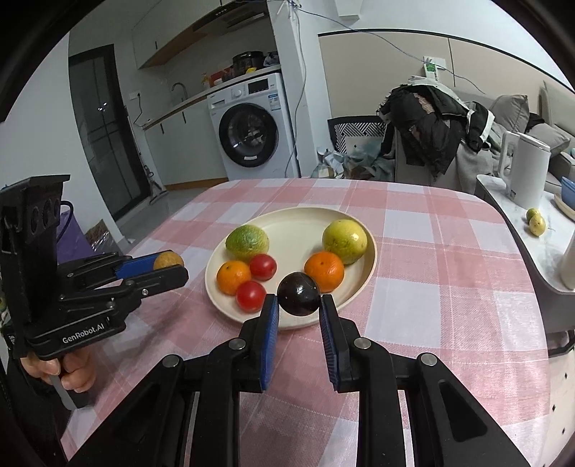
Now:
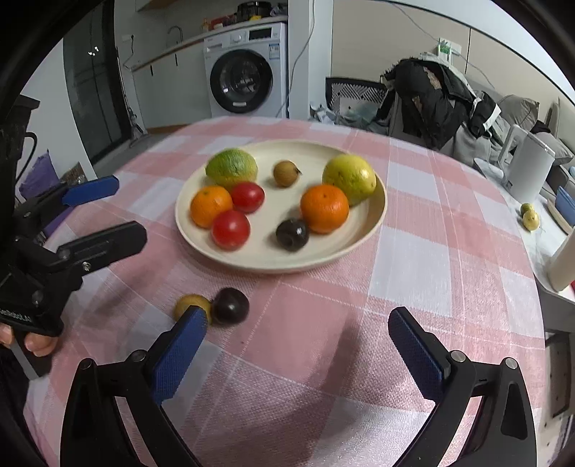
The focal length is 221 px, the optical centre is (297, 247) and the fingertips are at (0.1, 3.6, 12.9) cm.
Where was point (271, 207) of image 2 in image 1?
[283, 272]
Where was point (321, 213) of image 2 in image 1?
[320, 278]
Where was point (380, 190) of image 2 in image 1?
[372, 247]
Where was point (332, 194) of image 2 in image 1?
[328, 261]
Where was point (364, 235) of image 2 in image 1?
[358, 289]
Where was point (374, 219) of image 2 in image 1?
[367, 273]
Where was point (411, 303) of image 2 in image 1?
[402, 340]
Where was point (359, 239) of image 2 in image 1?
[354, 293]
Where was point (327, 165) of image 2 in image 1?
[324, 232]
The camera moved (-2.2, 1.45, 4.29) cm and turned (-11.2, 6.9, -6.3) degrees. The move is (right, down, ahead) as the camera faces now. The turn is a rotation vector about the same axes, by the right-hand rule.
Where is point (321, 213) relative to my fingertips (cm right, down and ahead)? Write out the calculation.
Match in image 1: (320, 278)
Lens distortion: small
With the camera's turn undone = (320, 278) rotated by (11.2, -6.9, 6.3) degrees = (292, 235)
Disparity in x = 292 - 321 = -29 px
Pixels from centre = 292 - 297 = -5 px
Depth = (focal length · move right - pixels from centre · move ahead) / disparity = (221 · (-2.2) - (-5) · 4.29) / (-29) = (-486.2 - (-21.45)) / (-29) = -464.75 / (-29) = 16.0 cm
Right of the camera = (x - centre x) · depth / focal length = (321 - 297) · 16.0 / 221 = 1.7 cm
Down from the camera = (y - centre y) · depth / focal length = (213 - 247) · 16.0 / 221 = -2.5 cm
Offset = (right, down, depth) - fingertips = (1.7, -2.5, 16.0) - (0.1, 3.6, 12.9) = (1.6, -6.1, 3.1) cm
Between the fingers? no
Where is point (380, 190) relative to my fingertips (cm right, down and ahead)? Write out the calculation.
Match in image 1: (372, 247)
Lens distortion: too large to triangulate
Depth by eye ≈ 18.8 cm
Right of the camera ≈ 7.7 cm
Down from the camera ≈ -5.3 cm
Offset = (right, down, depth) - fingertips = (7.7, -5.3, 18.8) - (0.1, 3.6, 12.9) = (7.6, -8.9, 5.9) cm
Between the fingers? no
